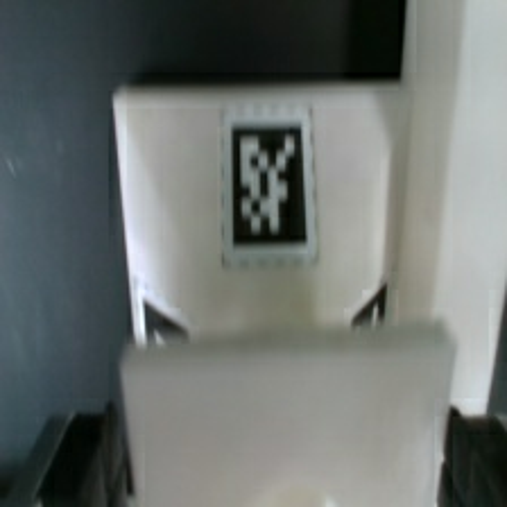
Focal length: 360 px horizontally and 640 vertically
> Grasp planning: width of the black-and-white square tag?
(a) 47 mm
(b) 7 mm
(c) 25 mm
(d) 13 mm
(c)
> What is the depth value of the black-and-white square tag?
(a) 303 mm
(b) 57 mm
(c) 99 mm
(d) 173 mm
(c)
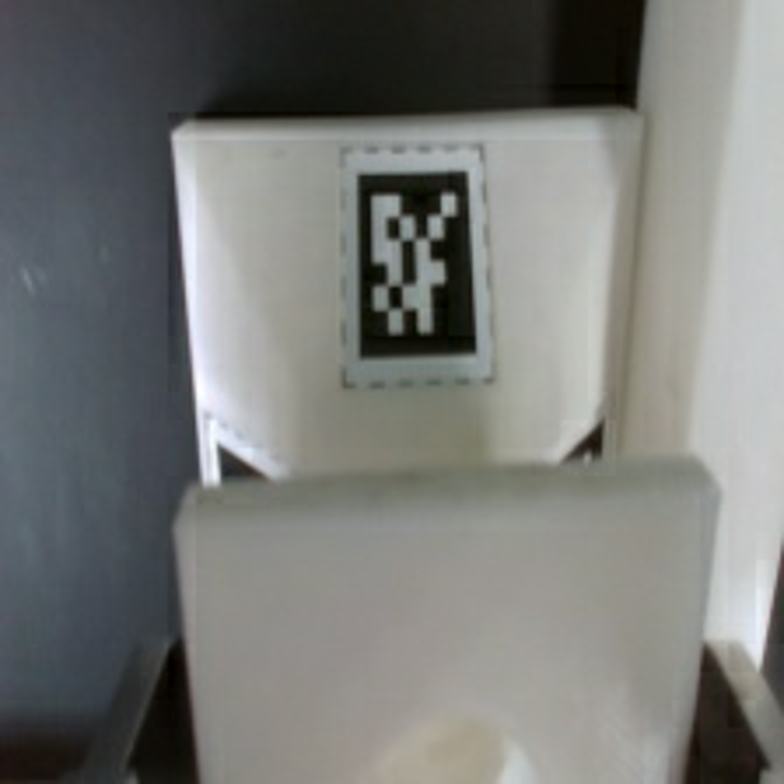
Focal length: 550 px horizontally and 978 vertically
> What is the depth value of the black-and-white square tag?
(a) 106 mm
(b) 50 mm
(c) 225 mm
(a)
